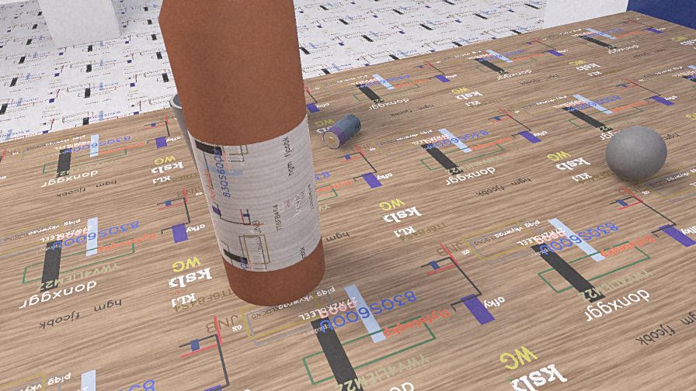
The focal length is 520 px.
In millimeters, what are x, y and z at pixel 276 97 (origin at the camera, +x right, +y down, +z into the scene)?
(-47, -65, 343)

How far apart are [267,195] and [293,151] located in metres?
0.04

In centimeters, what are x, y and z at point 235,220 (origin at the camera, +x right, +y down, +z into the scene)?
(-8.4, 1.9, 38.9)

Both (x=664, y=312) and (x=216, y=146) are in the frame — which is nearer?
(x=216, y=146)

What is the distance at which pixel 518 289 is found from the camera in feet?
1.43

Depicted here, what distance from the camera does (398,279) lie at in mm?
455

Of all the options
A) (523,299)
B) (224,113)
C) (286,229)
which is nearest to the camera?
(224,113)

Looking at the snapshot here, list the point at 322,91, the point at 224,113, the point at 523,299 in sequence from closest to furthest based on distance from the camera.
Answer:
the point at 224,113, the point at 523,299, the point at 322,91

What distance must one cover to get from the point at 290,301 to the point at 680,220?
374mm

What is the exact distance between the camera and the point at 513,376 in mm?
369

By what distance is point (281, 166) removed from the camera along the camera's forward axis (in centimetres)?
37.0

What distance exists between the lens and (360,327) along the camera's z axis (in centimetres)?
41.4

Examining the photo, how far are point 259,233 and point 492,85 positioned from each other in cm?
51.2

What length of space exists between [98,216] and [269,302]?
0.823 ft

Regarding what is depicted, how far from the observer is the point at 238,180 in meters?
0.37

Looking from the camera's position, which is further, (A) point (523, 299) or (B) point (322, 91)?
(B) point (322, 91)

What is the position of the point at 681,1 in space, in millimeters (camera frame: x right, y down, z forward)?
(592, -344, 924)

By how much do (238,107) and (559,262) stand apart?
1.011 ft

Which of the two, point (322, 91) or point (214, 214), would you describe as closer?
point (214, 214)

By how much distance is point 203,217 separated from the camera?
0.55 meters

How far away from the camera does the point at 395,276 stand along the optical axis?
459 mm

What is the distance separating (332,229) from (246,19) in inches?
10.06

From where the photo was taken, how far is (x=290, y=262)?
418 mm
